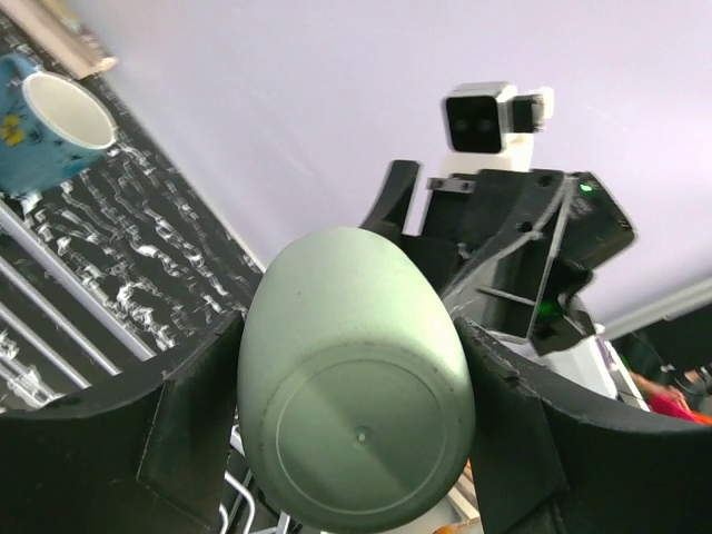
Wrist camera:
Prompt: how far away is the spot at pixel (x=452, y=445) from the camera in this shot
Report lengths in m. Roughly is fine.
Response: 0.10m.

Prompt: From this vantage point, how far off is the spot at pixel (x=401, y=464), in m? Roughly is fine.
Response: 0.10m.

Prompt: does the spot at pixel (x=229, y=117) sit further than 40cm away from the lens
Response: Yes.

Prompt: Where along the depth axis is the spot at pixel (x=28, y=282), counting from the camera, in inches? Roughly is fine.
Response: 15in.

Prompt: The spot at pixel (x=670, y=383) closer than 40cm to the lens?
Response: No.

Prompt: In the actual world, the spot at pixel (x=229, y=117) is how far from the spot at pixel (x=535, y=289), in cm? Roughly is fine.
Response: 62cm.

